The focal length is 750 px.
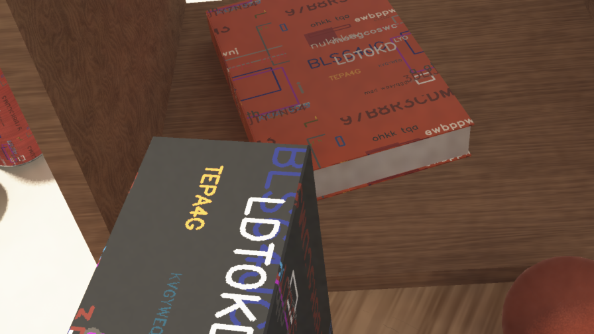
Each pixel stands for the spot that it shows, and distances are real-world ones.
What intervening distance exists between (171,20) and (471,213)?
0.964 ft

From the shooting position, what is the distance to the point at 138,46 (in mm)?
509

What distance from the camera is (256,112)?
520 millimetres

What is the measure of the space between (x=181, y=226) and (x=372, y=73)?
316 millimetres

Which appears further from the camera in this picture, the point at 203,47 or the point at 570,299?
the point at 203,47

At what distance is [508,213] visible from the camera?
0.475m

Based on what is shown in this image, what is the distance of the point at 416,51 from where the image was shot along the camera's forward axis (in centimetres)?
54.9

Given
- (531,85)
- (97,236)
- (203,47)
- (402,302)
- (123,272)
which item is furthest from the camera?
(203,47)

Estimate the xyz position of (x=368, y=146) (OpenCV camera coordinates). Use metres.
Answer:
(0.046, -0.013, 0.486)

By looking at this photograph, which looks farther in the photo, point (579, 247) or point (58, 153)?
point (579, 247)

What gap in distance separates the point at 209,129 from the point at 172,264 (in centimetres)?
32.7

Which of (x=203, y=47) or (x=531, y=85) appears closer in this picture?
(x=531, y=85)

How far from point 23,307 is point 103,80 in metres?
0.165

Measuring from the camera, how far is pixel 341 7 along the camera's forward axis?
59.7 centimetres

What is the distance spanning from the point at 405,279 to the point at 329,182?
0.082 m

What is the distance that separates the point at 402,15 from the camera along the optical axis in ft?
2.074

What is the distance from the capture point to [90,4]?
41.8 cm

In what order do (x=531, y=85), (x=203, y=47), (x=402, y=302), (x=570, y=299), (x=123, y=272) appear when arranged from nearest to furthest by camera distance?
(x=123, y=272) → (x=570, y=299) → (x=402, y=302) → (x=531, y=85) → (x=203, y=47)

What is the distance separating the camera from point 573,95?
0.544m

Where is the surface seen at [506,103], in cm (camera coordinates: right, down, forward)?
(15.3, -4.7, 54.6)

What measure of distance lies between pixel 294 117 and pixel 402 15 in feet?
0.581

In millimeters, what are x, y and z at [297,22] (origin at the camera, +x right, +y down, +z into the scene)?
(1, -114, 589)

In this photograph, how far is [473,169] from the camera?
50.4cm
